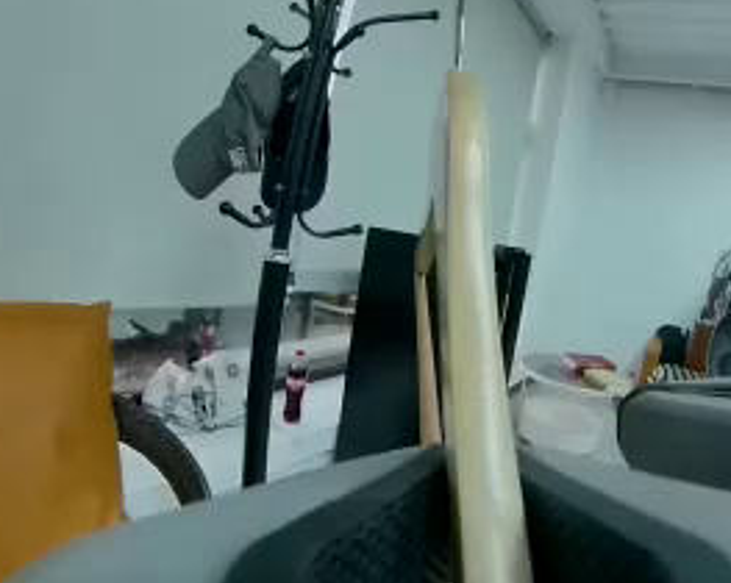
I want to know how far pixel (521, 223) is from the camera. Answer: roughly 254.7 centimetres
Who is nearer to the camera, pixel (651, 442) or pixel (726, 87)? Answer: pixel (651, 442)
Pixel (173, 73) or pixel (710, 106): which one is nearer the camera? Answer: pixel (173, 73)
